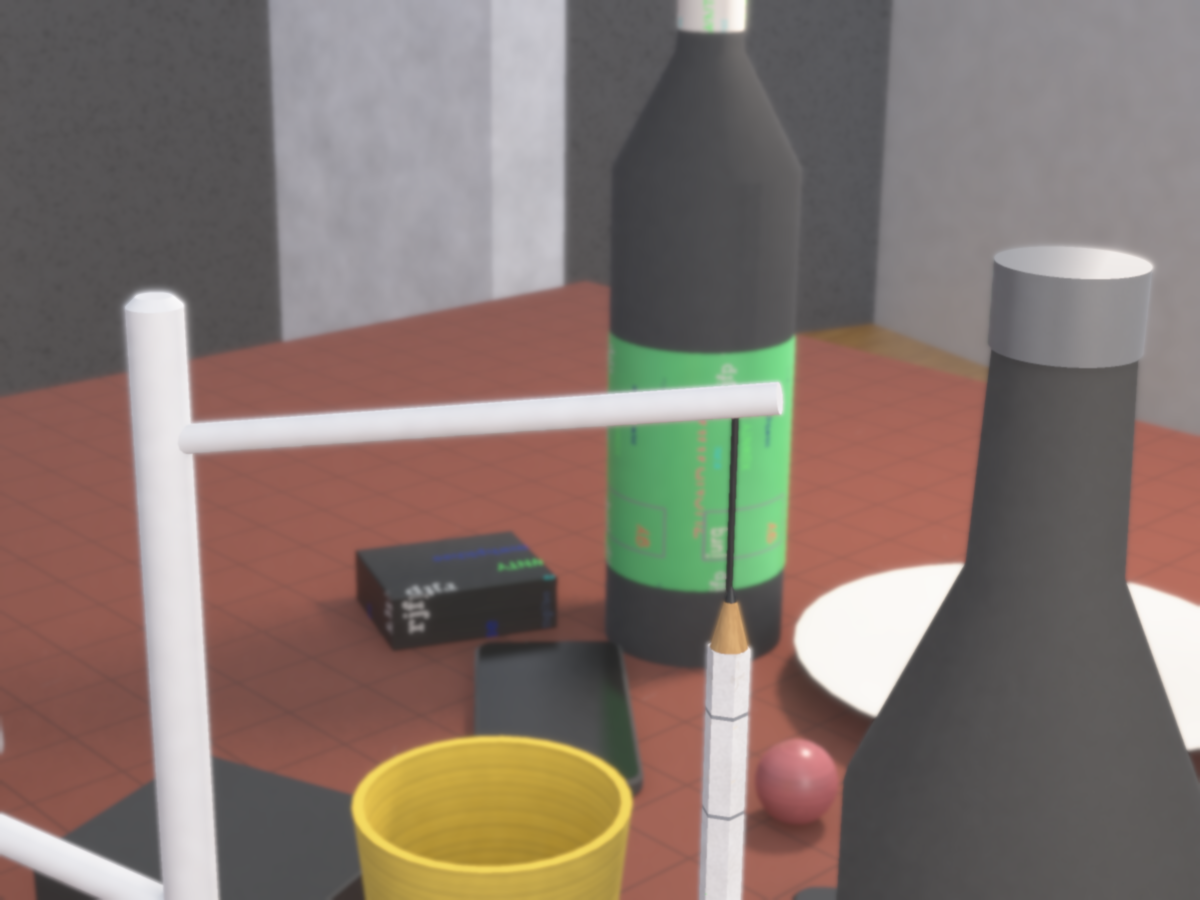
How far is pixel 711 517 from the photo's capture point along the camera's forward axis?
880mm

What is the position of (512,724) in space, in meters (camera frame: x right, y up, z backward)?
(-0.038, -0.120, -0.826)

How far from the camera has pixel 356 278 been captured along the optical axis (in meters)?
2.143

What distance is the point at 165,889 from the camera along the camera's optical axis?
1.325 feet

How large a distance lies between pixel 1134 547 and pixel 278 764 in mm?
514

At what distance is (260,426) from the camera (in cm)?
36.7

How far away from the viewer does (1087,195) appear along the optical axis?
4.019 metres

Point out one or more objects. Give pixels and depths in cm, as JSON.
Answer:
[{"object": "phone", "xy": [560, 699], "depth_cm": 85.0}, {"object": "box", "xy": [455, 590], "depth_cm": 92.0}]

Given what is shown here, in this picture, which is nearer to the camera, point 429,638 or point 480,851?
point 480,851

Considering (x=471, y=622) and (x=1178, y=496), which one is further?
(x=1178, y=496)

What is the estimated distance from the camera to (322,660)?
2.975 ft

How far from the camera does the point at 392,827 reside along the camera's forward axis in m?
0.565

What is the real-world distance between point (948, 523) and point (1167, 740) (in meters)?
0.727

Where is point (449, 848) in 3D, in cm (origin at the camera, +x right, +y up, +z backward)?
(-4.6, -12.3, -58.3)

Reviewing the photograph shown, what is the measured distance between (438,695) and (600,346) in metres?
0.631

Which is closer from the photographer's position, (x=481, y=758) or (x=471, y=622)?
(x=481, y=758)

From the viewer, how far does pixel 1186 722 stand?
83.4 centimetres

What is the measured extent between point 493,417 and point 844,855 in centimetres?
12.5
